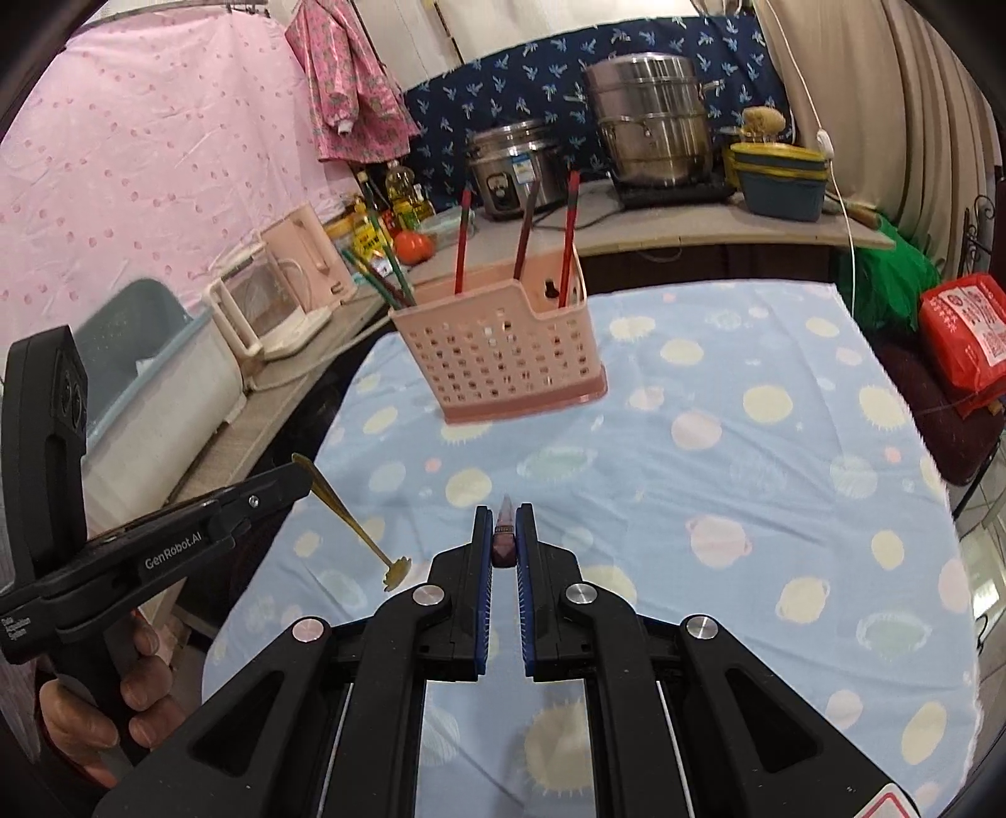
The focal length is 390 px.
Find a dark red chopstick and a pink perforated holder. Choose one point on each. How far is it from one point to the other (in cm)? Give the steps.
Dark red chopstick: at (574, 177), depth ≈ 31.2 cm
Pink perforated holder: at (494, 350), depth ≈ 36.5 cm
Gap in the image plane ≈ 17.9 cm
Depth gap = 36.5 - 31.2 = 5.3 cm
Distance = sqrt(gap in the image plane^2 + depth gap^2) = sqrt(17.9^2 + 5.3^2) = 18.7 cm
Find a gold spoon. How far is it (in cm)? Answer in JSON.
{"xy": [396, 569], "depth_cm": 31.2}
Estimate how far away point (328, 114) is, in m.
0.794
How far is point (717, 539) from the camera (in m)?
0.243
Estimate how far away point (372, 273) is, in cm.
35.4
